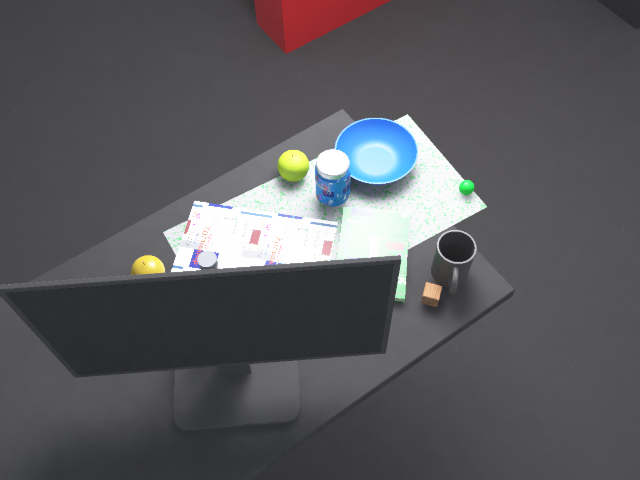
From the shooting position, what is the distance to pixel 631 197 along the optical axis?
240.0cm

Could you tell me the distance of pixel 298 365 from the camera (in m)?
1.26

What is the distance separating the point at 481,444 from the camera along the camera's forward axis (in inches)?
78.00

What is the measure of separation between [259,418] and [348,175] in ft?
1.59

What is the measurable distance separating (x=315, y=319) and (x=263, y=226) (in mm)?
408

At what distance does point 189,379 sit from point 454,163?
1.52m

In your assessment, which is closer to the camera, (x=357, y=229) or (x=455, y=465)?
(x=357, y=229)

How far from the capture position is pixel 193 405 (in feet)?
3.98

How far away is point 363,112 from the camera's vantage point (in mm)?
2614

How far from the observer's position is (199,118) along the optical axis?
261.2cm

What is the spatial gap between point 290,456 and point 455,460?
0.46m

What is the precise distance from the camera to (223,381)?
4.046 ft

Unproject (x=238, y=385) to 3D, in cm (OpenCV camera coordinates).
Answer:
(-14.2, 25.4, 122.9)

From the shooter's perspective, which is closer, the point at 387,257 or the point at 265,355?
the point at 387,257

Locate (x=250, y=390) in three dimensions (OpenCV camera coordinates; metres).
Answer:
(-0.121, 0.261, 1.224)

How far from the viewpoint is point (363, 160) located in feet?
4.87

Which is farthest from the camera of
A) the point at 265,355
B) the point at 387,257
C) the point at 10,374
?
the point at 10,374

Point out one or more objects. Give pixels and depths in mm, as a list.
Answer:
- cube (431,294): 1290 mm
- bowl (378,150): 1496 mm
